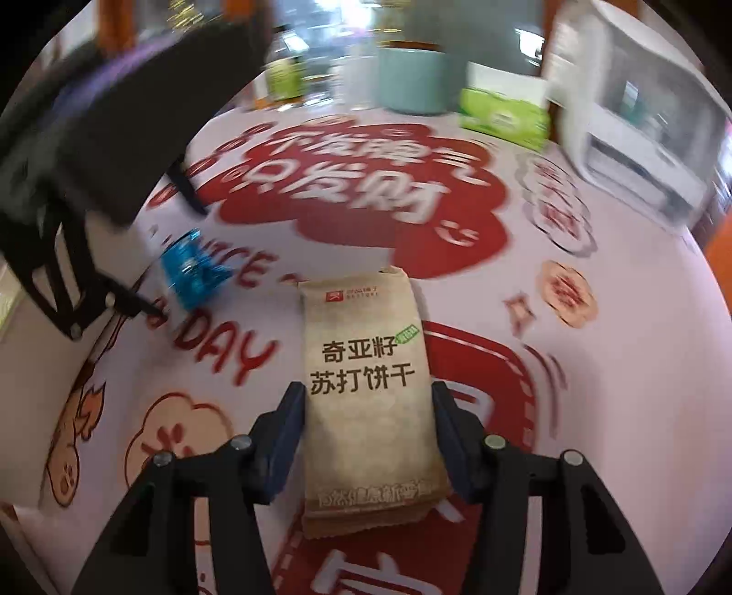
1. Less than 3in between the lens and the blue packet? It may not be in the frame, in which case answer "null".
no
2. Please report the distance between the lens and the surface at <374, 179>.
about 9.3in
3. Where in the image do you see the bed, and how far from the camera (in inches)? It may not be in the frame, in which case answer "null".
null
